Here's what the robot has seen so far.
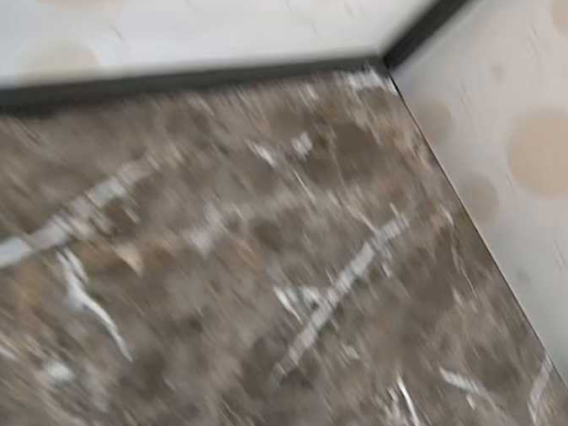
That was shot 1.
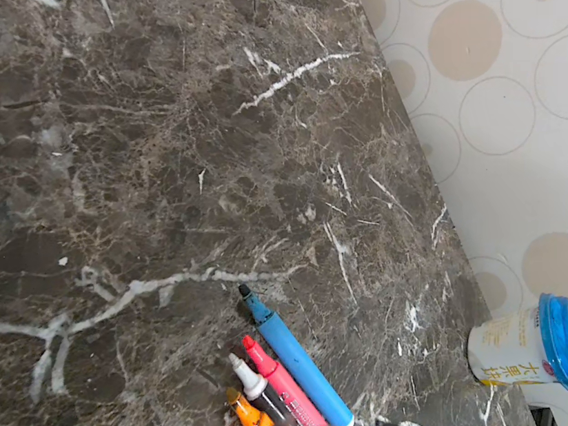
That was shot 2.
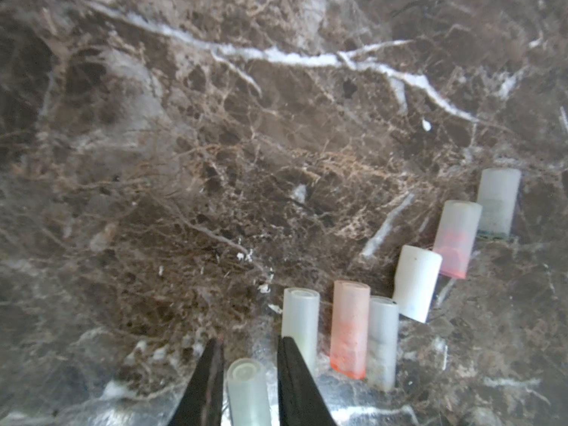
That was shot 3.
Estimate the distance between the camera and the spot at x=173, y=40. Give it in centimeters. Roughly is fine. About 10 cm from the camera.
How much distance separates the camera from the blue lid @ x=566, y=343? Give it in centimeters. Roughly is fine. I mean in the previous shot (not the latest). 45 cm or so.
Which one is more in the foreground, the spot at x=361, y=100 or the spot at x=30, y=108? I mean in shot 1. The spot at x=30, y=108 is the nearer one.
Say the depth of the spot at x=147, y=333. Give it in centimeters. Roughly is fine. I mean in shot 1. It's 38 cm away.
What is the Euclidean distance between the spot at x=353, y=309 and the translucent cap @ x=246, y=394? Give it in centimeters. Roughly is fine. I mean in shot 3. The distance is about 6 cm.
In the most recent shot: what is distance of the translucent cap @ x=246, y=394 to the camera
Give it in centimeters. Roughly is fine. It's 10 cm away.
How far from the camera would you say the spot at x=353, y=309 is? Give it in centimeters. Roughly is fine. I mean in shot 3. Roughly 12 cm from the viewpoint.
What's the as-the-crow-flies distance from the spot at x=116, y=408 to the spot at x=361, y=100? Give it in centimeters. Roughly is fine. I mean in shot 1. 39 cm or so.
